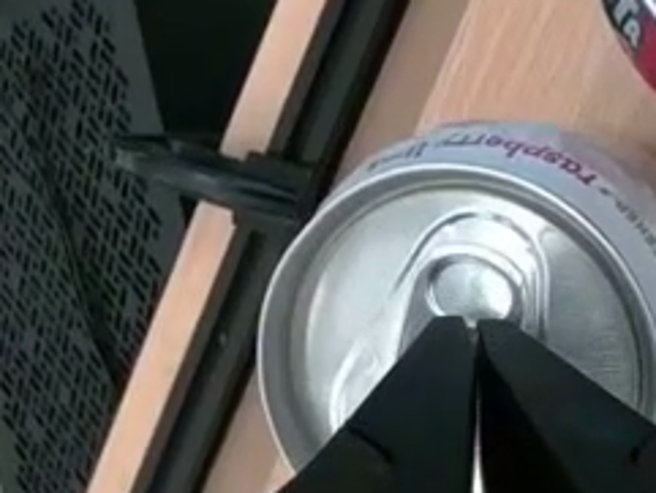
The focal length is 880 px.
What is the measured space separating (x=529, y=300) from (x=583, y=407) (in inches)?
1.13

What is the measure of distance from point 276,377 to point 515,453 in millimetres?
44

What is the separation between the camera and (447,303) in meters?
0.109

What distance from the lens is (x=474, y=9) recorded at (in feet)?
0.776

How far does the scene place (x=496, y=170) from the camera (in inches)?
4.18

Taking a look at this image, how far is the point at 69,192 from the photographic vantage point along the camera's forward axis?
2.322ft

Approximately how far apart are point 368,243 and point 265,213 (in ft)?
0.563

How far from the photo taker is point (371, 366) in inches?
4.38

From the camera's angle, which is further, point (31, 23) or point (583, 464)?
point (31, 23)

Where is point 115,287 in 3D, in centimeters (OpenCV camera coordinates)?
(-16.2, 3.1, 69.6)

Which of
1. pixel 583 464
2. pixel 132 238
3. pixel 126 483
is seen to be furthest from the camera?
pixel 132 238

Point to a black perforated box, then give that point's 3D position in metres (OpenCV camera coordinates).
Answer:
[42,197], at (-0.227, -0.040, 0.720)

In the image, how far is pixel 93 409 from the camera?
2.354 feet

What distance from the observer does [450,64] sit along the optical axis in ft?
0.790

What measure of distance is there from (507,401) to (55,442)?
2.335 ft

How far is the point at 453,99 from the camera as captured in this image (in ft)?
0.789

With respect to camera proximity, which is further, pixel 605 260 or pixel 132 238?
pixel 132 238

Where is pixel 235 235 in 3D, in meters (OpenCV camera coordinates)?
(-0.031, -0.004, 0.300)

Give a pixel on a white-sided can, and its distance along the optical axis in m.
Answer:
[483,295], 0.107 m
